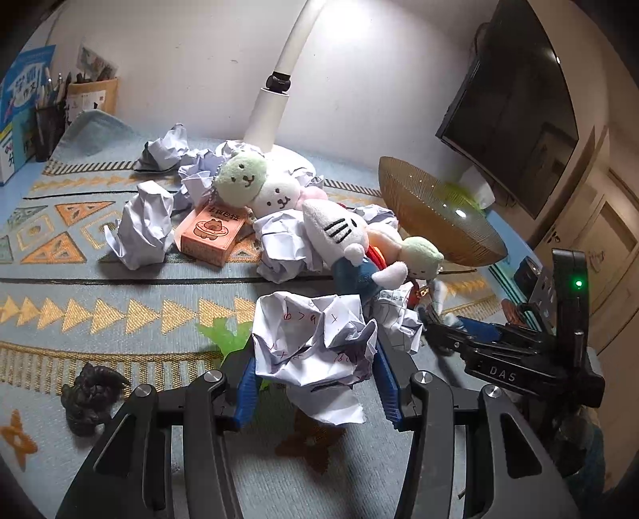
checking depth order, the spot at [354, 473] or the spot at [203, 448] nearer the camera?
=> the spot at [203, 448]
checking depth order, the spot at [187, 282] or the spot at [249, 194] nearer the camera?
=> the spot at [187, 282]
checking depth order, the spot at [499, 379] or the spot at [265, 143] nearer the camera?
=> the spot at [499, 379]
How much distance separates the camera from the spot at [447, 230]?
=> 26.7 cm
